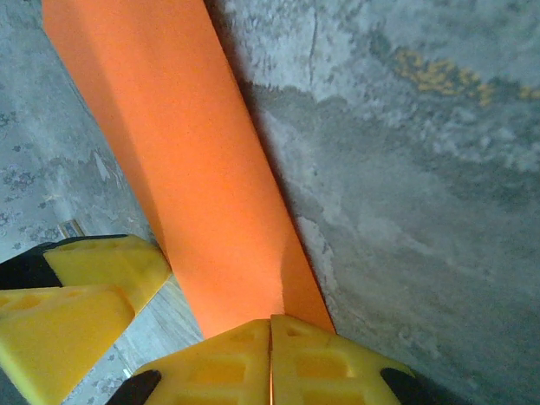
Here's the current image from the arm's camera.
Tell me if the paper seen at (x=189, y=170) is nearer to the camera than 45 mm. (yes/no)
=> No
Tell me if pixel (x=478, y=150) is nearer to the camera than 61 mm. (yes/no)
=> Yes
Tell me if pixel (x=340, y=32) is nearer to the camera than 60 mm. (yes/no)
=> Yes
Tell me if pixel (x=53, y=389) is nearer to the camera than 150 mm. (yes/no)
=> Yes
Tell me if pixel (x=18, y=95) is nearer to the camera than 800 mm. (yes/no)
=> Yes
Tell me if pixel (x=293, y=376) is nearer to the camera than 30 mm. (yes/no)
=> No
